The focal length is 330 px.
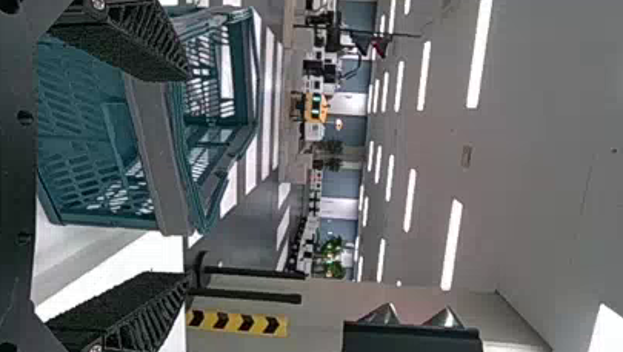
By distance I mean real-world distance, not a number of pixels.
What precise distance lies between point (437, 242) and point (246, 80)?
15.812ft

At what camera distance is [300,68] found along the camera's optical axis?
8349 mm

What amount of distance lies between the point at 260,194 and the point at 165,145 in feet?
15.950

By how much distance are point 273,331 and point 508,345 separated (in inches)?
66.60

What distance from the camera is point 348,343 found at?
1.714 m

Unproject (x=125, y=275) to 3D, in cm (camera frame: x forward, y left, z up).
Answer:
(49.4, 27.6, -14.9)

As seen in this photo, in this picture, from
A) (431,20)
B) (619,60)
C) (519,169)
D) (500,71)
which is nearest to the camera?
(619,60)

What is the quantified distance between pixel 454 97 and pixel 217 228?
3.551 meters

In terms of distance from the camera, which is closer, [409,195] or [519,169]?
[519,169]

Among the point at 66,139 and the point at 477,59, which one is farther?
the point at 477,59

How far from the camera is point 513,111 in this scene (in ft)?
10.052

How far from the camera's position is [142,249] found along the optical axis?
53.4 cm

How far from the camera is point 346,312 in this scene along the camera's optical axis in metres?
2.684

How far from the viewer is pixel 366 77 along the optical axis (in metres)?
10.670

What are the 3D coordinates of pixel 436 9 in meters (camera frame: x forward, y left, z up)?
(5.706, -2.154, 2.876)

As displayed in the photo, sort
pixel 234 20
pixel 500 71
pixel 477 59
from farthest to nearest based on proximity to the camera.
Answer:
1. pixel 477 59
2. pixel 500 71
3. pixel 234 20

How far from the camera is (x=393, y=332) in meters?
1.715

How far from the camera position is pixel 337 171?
433.99 inches

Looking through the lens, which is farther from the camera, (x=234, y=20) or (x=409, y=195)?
(x=409, y=195)

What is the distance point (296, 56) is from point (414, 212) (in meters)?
4.263

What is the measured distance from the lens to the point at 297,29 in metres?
6.216

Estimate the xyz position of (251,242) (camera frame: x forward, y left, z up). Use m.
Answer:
(4.709, 0.843, -0.933)

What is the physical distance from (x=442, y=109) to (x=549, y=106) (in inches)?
101.08
